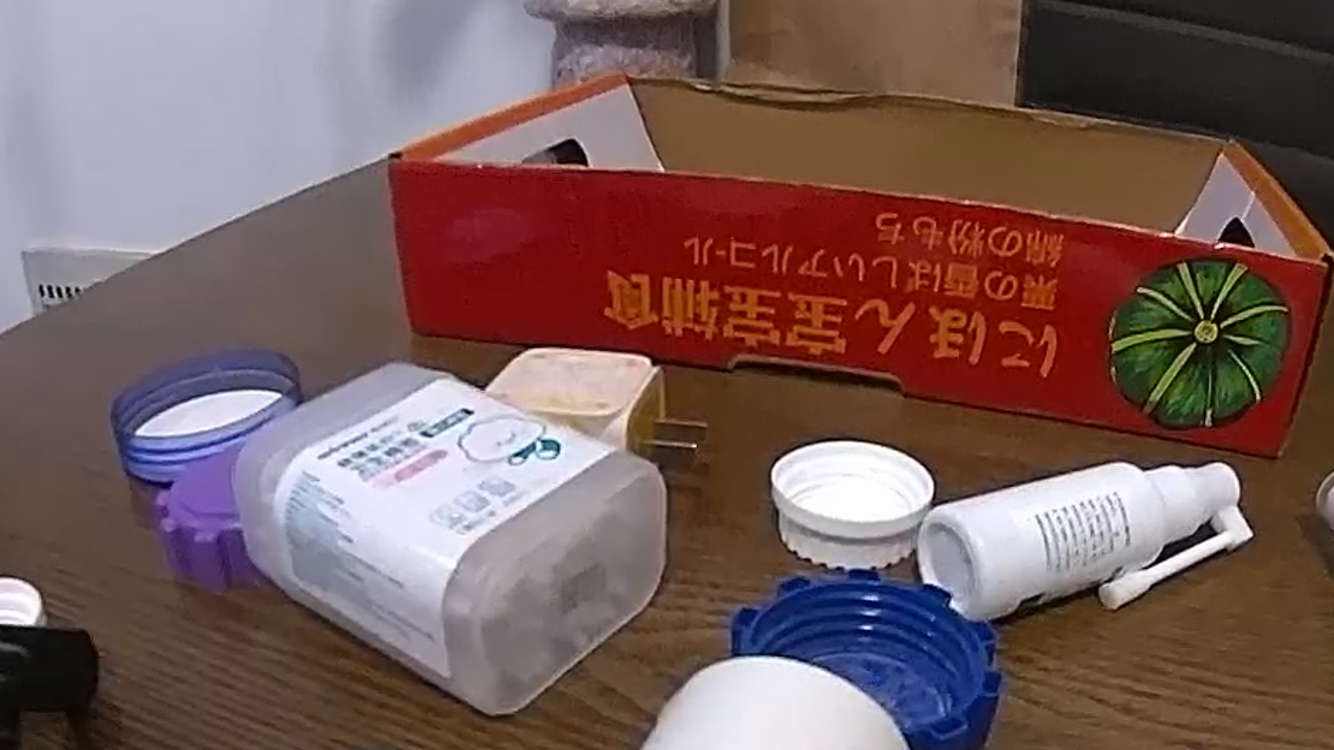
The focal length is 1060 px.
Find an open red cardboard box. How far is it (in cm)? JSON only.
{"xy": [854, 297], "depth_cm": 33.5}
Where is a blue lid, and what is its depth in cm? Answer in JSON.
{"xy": [881, 647], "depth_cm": 20.6}
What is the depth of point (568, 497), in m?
0.211
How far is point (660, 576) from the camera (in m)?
0.242
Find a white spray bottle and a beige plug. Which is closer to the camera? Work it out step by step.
White spray bottle: pixel (1081, 539), depth: about 23.8 cm
Beige plug: pixel (584, 395), depth: about 27.0 cm
Depths: 23.8 < 27.0
Closer to the camera: white spray bottle
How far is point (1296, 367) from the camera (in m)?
0.306
